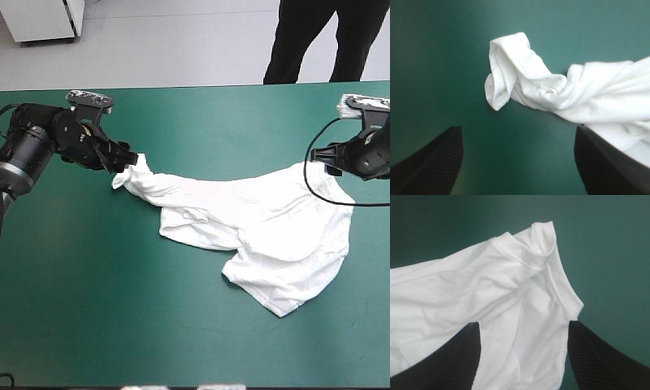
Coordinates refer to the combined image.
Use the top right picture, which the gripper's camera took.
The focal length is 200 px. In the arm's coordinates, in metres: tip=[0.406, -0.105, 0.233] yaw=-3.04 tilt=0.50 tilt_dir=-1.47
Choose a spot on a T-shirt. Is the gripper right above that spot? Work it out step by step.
T-shirt: pixel (573, 94)
Going straight down, the gripper lands at: (519, 125)
Offset right in the image ≈ 0.069 m
Offset up in the image ≈ 0.040 m
Image right, in the arm's axes = (cos(yaw), sin(yaw)) = (cos(-3.04), sin(-3.04)) = (-0.995, -0.101)
Image up, in the arm's axes = (-sin(yaw), cos(yaw)) = (0.101, -0.995)
Move = offset right · image right + offset up · image up = 0.069 · (-0.995, -0.101) + 0.040 · (0.101, -0.995) = (-0.065, -0.047) m
Goal = tip + move = (0.406, -0.105) + (-0.065, -0.047) = (0.341, -0.152) m
Length of the move = √((-0.065)² + (-0.047)²) = 0.080 m
Lined up (within 0.02 m)? 0.080 ≥ 0.02, so no
